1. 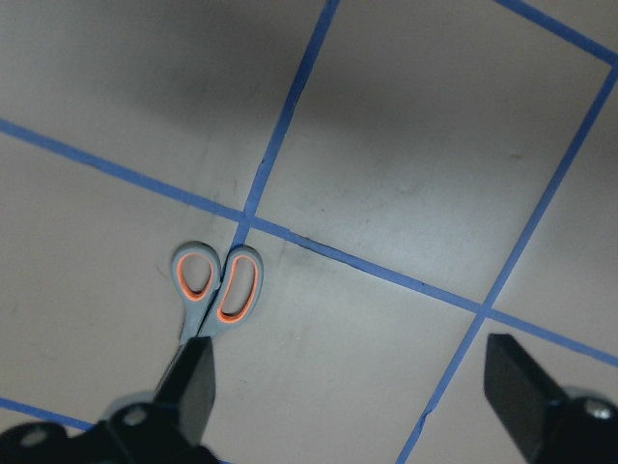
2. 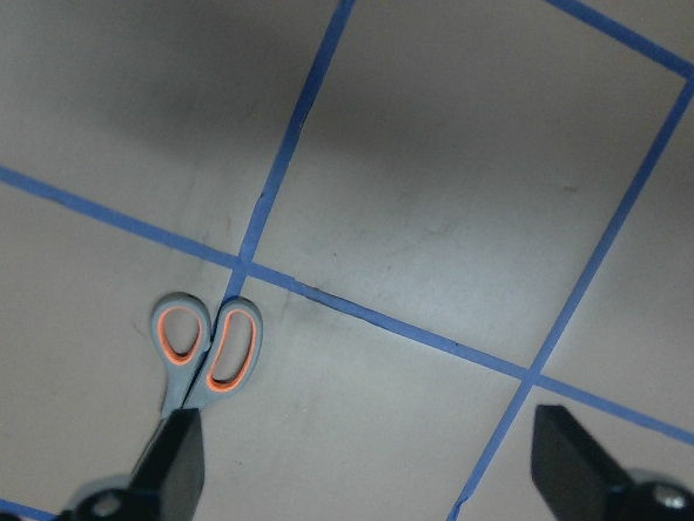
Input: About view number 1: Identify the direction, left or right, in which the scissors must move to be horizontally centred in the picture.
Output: right
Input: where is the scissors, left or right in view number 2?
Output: left
